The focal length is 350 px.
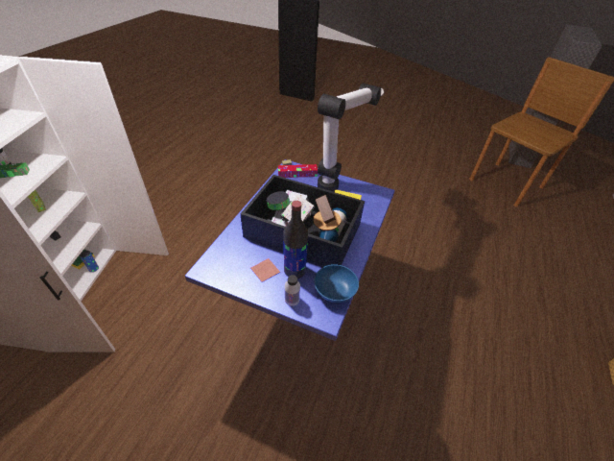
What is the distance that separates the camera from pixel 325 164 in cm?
145.3

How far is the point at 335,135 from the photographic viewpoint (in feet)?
4.394

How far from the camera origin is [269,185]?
1372 millimetres

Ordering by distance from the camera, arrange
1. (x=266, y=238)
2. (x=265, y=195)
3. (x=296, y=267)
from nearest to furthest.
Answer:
(x=296, y=267)
(x=266, y=238)
(x=265, y=195)

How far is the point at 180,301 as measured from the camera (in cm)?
189.1

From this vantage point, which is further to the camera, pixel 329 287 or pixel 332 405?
pixel 332 405

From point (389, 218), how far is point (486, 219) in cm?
69.3

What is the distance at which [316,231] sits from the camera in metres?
1.351

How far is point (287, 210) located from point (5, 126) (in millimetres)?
1198

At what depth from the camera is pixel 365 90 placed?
4.600ft

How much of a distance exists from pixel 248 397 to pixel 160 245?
1.011 metres

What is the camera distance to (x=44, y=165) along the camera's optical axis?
5.220 feet

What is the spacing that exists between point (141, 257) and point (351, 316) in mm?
1276

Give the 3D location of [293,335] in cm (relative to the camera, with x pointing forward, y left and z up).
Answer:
(177.3, 7.0, -52.9)

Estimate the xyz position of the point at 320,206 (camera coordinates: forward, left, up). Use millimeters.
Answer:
(1277, -51, 85)

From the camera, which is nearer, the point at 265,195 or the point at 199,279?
the point at 199,279

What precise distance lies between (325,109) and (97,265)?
5.179 ft

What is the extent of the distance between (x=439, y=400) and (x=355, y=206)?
0.974 meters

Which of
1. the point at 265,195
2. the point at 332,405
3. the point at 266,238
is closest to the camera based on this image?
the point at 266,238

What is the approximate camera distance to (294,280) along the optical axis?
1051mm

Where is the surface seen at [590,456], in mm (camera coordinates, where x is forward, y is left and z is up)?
(1441, -1161, -926)

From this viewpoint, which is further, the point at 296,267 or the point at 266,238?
the point at 266,238

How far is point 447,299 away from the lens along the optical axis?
1.969 meters
